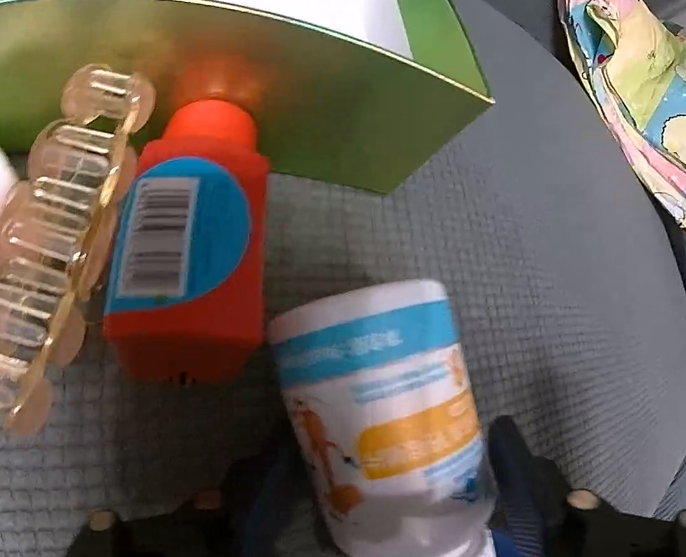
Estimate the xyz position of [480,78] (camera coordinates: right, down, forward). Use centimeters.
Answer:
(4.8, -7.7, 12.7)

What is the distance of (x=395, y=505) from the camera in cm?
8.0

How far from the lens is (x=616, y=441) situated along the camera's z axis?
0.210m

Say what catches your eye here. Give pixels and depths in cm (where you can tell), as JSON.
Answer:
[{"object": "grey cushion", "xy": [561, 291], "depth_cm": 22.8}, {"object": "green box", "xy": [231, 72], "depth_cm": 10.5}, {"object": "amber hair clip", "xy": [47, 253]}, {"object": "white bottle", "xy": [386, 418], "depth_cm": 8.0}, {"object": "red bottle", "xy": [193, 240], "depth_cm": 8.3}, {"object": "patterned cloth", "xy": [669, 107], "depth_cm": 51.9}]

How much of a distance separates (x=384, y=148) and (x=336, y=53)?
0.172ft

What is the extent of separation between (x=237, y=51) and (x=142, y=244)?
6.3cm

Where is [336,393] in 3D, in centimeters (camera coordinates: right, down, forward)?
(-0.2, 2.5, 8.3)

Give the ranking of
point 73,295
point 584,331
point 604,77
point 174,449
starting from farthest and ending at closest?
1. point 604,77
2. point 584,331
3. point 174,449
4. point 73,295

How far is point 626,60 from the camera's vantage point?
498 millimetres

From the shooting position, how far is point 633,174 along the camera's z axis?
533mm

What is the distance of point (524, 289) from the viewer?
208 millimetres

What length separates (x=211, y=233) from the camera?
0.282ft

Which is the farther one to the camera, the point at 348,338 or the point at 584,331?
the point at 584,331

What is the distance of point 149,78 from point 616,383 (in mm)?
329

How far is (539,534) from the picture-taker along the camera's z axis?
0.196 feet

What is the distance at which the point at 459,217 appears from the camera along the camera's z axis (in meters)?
0.201

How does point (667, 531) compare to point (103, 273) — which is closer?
point (667, 531)

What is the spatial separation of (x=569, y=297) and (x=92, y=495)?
27.7cm
